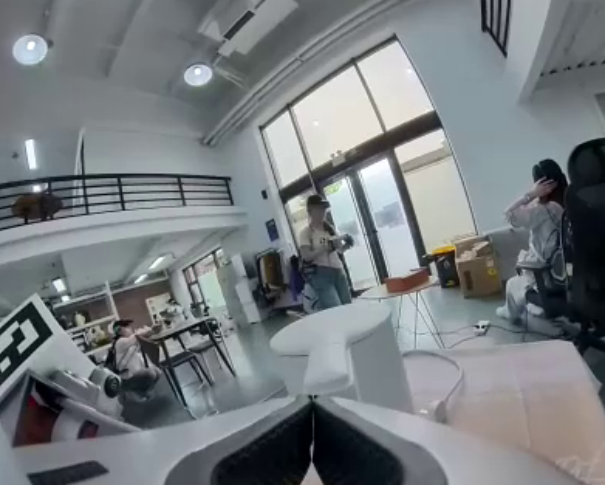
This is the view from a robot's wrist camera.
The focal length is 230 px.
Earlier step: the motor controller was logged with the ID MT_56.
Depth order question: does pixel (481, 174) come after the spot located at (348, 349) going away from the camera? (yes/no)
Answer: yes
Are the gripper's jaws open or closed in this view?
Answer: They look closed
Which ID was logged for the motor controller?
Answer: MT_56
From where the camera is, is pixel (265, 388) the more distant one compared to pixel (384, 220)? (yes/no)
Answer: no
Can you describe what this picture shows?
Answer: A tilted wide-angle view of a bright, high-ceilinged indoor space shows three people, tables and chairs, a balcony with a black railing, and tall glass doors, with a gripper at the bottom edge.
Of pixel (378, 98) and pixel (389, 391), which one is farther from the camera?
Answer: pixel (378, 98)
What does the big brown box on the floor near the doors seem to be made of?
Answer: Cardboard
